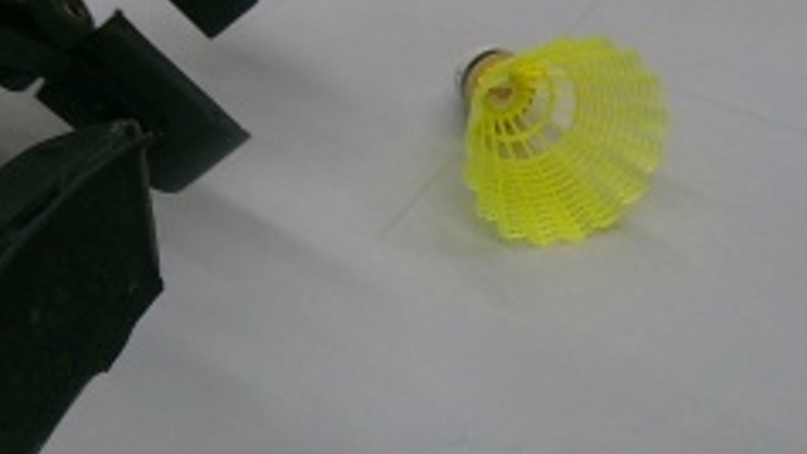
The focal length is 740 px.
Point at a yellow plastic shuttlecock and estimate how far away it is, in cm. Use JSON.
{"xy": [567, 99], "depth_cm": 25.2}
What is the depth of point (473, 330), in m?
0.197
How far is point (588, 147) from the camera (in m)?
0.240
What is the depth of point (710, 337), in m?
0.202
